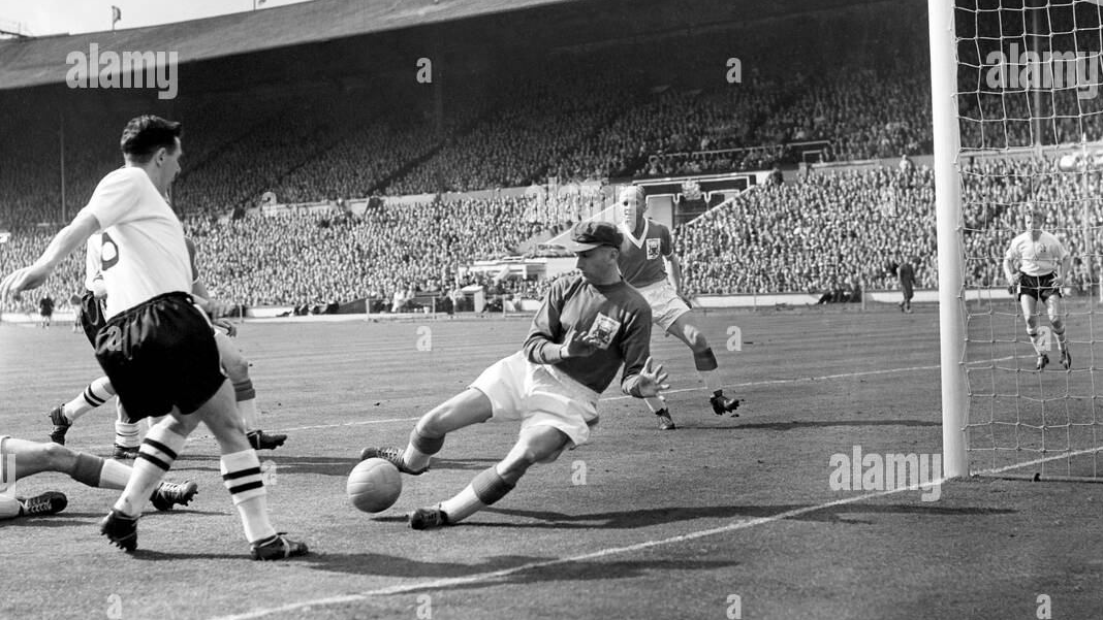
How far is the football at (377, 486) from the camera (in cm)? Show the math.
Edge pixels: (345, 486), (402, 486)
Actual span ≈ 26.1 cm
Span in the image = 402 - 345 = 57 px
Focal length ≈ 1380 px
Distance = focal length * actual span / span in the image = 1380 * 26.1 / 57 = 631.9 cm
